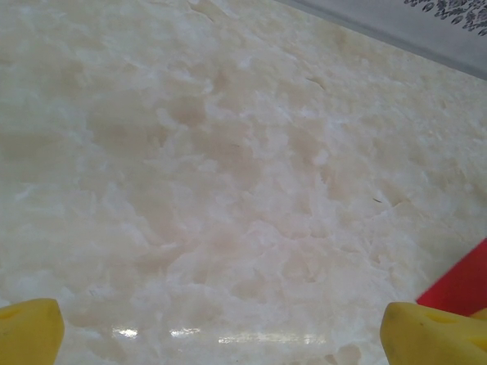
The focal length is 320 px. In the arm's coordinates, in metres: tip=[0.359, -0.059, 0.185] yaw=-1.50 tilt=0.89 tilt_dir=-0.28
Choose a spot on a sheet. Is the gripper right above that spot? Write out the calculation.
Sheet: at (463, 287)
Spot straight below the gripper: (132, 319)
Gap right in the image ≈ 0.300 m
Gap up in the image ≈ 0.029 m
Image right, in the arm's axes = (cos(yaw), sin(yaw)) = (cos(-1.50), sin(-1.50)) = (0.071, -0.997)
Image up, in the arm's axes = (-sin(yaw), cos(yaw)) = (0.997, 0.071)
Move = gap right × image right + gap up × image up = 0.300 × (0.071, -0.997) + 0.029 × (0.997, 0.071) = (0.050, -0.297) m
New position = tip + move = (0.359, -0.059) + (0.050, -0.297) = (0.409, -0.356) m
Length of the move = √(0.050² + (-0.297)²) = 0.301 m
Lined up (within 0.02 m)? 0.301 ≥ 0.02, so no
